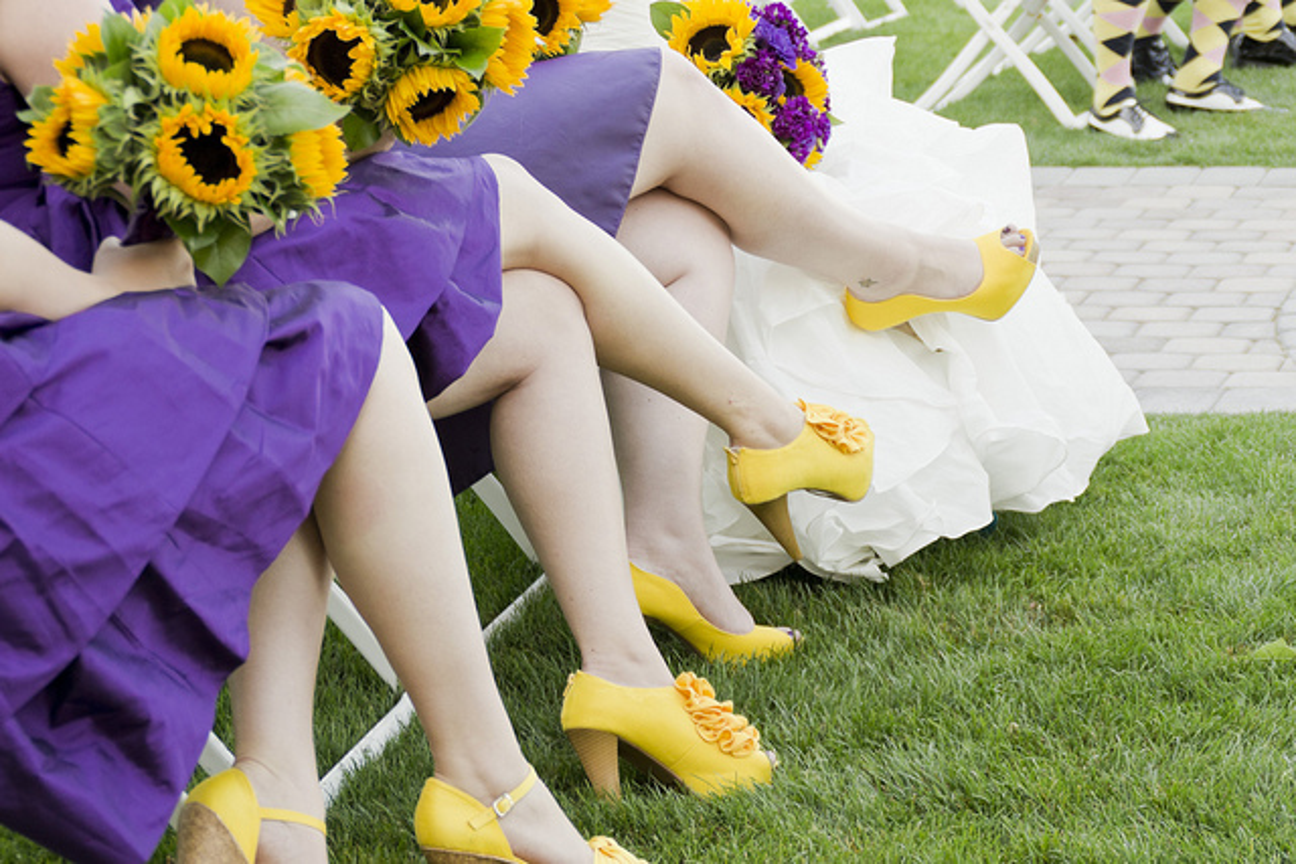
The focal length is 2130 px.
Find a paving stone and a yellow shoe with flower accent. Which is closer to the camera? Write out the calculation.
Paving stone: at (1149, 314), depth: about 404.1 cm
Yellow shoe with flower accent: at (663, 735), depth: about 229.8 cm
Comparison: 229.8 < 404.1
Closer to the camera: yellow shoe with flower accent
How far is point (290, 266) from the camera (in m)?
2.123
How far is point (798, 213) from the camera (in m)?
2.652
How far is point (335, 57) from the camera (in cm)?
215.2
